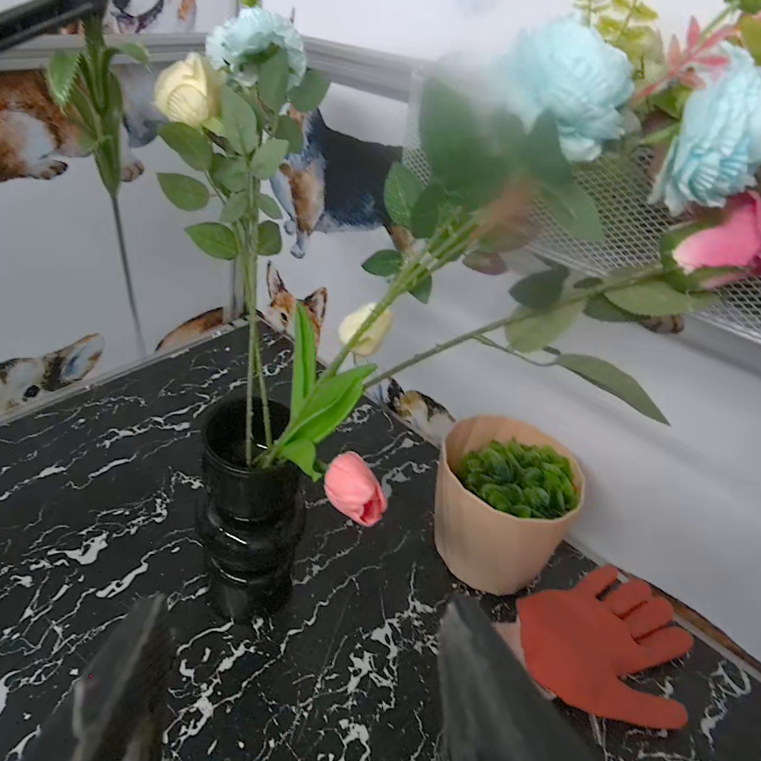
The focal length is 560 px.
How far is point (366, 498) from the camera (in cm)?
33.4
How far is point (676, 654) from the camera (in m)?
0.52
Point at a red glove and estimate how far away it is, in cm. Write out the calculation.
Location: (589, 639)
Opposite edges: (519, 638), (687, 651)
Size in pixels = √((687 − 519)² + (651 − 638)²) = 169 px
Real size ≈ 16.0 cm
Distance from the camera = focal length × real size / size in pixels = 560 × 16.0 / 169 = 53.0 cm
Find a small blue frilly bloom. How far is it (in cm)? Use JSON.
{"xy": [723, 146], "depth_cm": 25.7}
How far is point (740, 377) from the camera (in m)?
0.50
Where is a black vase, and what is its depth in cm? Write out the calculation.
Location: (248, 513)
Opposite edges: (198, 507), (303, 507)
Size in pixels = 303 − 198 = 105 px
Real size ≈ 9.5 cm
Distance from the camera = focal length × real size / size in pixels = 560 × 9.5 / 105 = 50.7 cm
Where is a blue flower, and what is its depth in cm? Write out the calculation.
Location: (237, 44)
Opposite edges: (206, 43), (303, 49)
Size in pixels = √((303 − 206)² + (49 − 43)²) = 97 px
Real size ≈ 9.5 cm
Distance from the camera = focal length × real size / size in pixels = 560 × 9.5 / 97 = 54.8 cm
